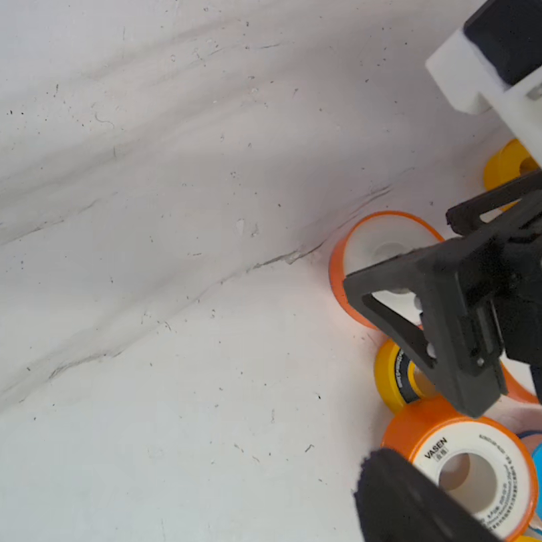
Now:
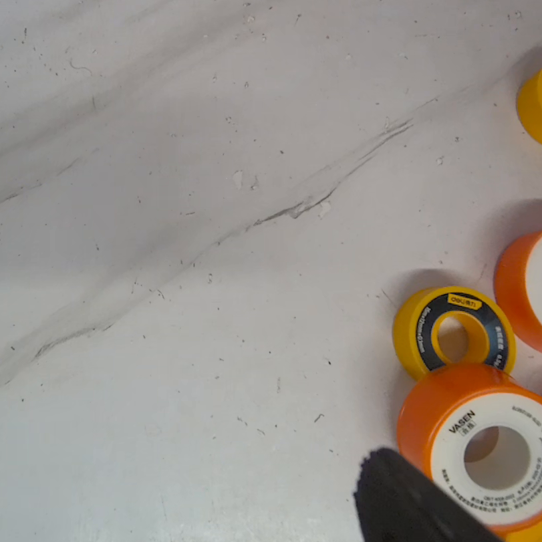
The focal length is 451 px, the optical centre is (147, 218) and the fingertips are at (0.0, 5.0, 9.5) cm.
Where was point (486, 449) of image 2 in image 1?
[459, 480]
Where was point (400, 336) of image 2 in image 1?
[381, 373]
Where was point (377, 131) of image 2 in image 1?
[362, 192]
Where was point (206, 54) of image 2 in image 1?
[215, 117]
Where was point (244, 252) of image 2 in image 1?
[245, 292]
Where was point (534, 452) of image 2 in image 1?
[500, 478]
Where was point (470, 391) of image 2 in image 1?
[443, 419]
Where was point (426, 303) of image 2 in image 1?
[402, 343]
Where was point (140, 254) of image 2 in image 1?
[150, 288]
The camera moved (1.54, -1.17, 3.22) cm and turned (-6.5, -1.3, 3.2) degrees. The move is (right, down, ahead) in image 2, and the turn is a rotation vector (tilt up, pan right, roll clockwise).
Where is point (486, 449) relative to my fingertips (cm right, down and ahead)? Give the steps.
Match in image 1: (459, 480)
Lens distortion: small
Without the rotation = (459, 480) rotated by (6.5, 1.3, -3.2) degrees = (469, 402)
Parallax in y = 402 - 449 = -47 px
Pixels from centre = 402 - 218 = 184 px
Depth = (focal length * move down - pixels from centre * move ahead) / parallax = (451 * (-1.17) - 184 * 3.22) / (-47) = (-527.67 - 592.48) / (-47) = -1120.15 / (-47) = 23.8 cm
Right of the camera: about 18.0 cm
Down from the camera: about 11.5 cm
From the fingertips = (right, down, depth) - fingertips = (18.0, 11.5, 23.8) - (0.0, 5.0, 9.5) = (18.0, 6.5, 14.3) cm
Between the fingers? no
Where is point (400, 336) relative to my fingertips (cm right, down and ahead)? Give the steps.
Match in image 1: (381, 373)
Lens distortion: small, but non-square pixels can throw off triangulation
Depth by eye: about 25.4 cm
Right of the camera: about 14.3 cm
Down from the camera: about 6.2 cm
From the fingertips = (right, down, depth) - fingertips = (14.3, 6.2, 25.4) - (0.0, 5.0, 9.5) = (14.3, 1.2, 15.9) cm
Between the fingers? no
